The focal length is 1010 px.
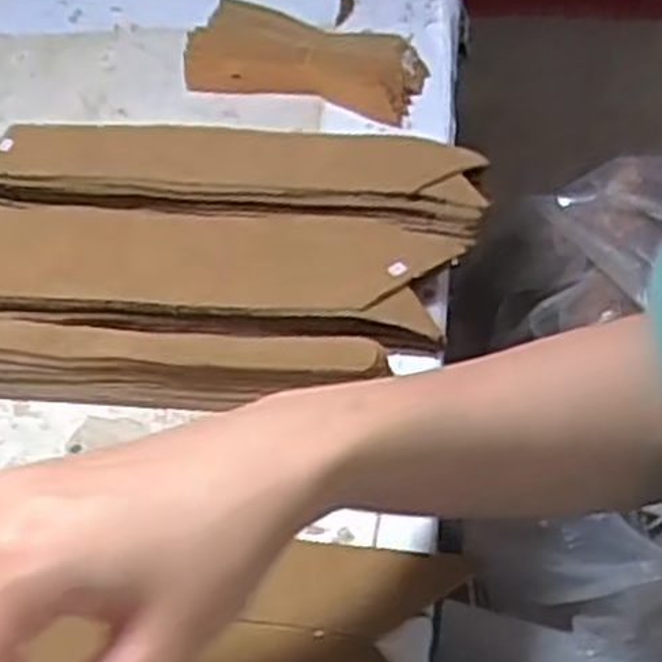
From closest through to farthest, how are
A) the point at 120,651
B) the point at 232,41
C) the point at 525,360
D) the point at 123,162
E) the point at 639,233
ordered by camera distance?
the point at 120,651 → the point at 525,360 → the point at 123,162 → the point at 232,41 → the point at 639,233

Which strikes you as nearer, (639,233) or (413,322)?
(413,322)

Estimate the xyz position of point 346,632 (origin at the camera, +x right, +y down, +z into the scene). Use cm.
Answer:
(0.6, 11.3, 36.9)

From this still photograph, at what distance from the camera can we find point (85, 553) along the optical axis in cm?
23.5

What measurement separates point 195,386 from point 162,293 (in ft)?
0.145

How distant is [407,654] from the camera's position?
0.364 m

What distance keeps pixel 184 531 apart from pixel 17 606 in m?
0.044

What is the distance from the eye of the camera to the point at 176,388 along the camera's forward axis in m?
0.437

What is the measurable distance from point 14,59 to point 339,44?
0.661ft

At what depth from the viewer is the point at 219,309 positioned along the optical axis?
17.62 inches

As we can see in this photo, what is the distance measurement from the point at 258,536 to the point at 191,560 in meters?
0.020

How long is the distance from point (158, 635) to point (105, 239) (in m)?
0.263

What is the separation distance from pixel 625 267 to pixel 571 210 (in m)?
0.061

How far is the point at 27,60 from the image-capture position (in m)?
0.620

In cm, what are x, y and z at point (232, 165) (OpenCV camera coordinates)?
(-4.7, -7.7, 49.3)

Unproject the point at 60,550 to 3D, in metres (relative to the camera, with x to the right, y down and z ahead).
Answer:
(-0.064, 0.052, 0.233)

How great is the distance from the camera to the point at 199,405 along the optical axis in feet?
1.445

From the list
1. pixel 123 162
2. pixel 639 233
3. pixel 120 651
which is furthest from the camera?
pixel 639 233

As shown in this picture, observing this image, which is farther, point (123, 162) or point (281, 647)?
point (123, 162)

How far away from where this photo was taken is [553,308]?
2.299 feet

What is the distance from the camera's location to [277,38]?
1.932 ft

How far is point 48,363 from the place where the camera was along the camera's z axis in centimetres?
43.8

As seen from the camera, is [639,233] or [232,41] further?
[639,233]
